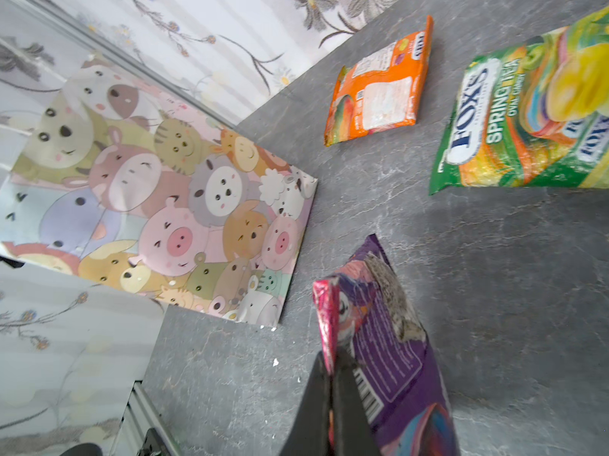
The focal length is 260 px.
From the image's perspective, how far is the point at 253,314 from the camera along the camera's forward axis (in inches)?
13.14

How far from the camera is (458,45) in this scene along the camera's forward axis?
27.6 cm

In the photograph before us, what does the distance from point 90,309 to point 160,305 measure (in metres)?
0.143

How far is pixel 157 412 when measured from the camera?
567 millimetres

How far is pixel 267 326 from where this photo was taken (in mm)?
346

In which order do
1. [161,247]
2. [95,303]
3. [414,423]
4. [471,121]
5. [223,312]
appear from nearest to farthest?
1. [414,423]
2. [471,121]
3. [161,247]
4. [223,312]
5. [95,303]

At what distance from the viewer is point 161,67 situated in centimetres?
74.3

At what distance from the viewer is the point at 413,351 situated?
0.114m

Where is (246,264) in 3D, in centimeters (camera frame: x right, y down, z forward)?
(-6.6, 3.9, 31.6)

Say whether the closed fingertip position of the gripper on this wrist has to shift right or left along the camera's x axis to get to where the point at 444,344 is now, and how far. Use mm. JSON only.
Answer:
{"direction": "right", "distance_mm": 103}

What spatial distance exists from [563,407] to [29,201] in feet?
1.199

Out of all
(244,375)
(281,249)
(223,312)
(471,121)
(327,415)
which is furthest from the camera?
(244,375)

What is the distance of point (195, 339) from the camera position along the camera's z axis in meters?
0.544

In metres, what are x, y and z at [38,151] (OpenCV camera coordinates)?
(-0.183, -0.051, 0.199)

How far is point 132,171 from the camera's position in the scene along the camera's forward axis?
0.233 metres

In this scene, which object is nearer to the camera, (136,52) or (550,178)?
(550,178)

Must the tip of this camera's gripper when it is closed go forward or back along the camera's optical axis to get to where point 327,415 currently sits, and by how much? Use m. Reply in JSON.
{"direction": "back", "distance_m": 0.028}

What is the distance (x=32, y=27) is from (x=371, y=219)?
0.880 meters

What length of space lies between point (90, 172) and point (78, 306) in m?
0.607

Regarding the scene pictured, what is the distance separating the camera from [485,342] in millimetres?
177

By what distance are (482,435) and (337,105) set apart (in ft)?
1.232

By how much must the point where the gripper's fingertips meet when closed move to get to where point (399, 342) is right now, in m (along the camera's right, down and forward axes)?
(0.033, 0.000, 0.015)

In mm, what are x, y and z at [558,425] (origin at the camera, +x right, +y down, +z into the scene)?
(148, 108, 139)

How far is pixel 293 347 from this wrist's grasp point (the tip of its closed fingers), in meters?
0.249

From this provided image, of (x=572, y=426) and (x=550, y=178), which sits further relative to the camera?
(x=550, y=178)

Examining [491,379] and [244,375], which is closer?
[491,379]

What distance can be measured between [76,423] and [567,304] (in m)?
0.915
